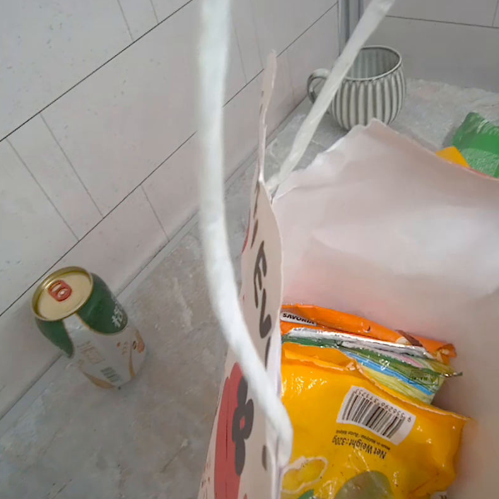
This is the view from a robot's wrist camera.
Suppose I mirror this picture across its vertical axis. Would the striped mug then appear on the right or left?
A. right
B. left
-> B
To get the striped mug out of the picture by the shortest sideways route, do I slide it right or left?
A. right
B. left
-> A
